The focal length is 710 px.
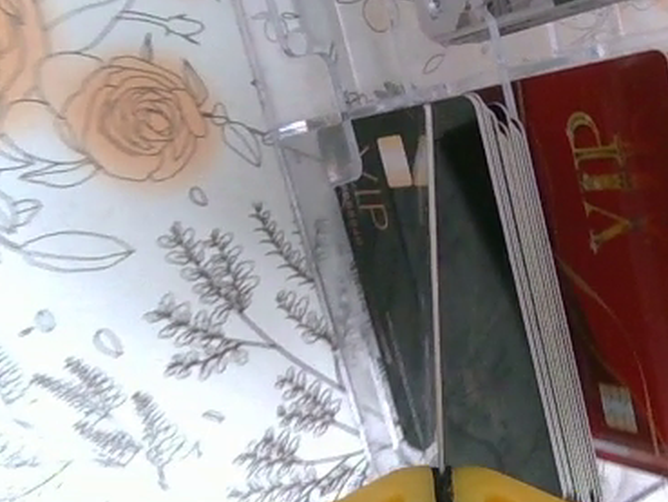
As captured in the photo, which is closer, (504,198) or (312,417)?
(504,198)

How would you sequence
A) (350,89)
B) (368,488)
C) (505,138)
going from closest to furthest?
(368,488) < (505,138) < (350,89)

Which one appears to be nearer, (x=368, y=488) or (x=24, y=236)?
(x=368, y=488)

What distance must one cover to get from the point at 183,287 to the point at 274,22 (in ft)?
0.212

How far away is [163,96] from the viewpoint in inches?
6.32

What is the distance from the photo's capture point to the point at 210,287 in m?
0.168

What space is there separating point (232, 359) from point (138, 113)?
0.195 ft

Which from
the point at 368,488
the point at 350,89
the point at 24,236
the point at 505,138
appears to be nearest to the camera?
the point at 368,488

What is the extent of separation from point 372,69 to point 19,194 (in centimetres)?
8.4

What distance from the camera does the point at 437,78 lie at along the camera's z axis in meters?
0.185

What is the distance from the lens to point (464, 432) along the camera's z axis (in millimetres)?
156

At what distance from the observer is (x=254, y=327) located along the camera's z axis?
0.172 meters

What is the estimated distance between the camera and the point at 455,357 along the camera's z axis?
0.152 meters

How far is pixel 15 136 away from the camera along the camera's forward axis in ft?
0.495

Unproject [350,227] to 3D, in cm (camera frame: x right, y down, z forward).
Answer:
(0.4, -0.6, 17.1)

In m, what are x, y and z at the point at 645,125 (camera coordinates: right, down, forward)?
(0.057, -0.023, 0.123)

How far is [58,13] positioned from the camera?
5.97 inches

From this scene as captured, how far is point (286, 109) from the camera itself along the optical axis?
0.560 ft

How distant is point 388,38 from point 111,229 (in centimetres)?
8.1

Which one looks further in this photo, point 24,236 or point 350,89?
point 350,89

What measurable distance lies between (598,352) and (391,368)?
5.2 cm

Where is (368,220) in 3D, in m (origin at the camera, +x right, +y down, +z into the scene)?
(0.008, -0.007, 0.164)

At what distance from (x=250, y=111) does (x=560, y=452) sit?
0.333 feet
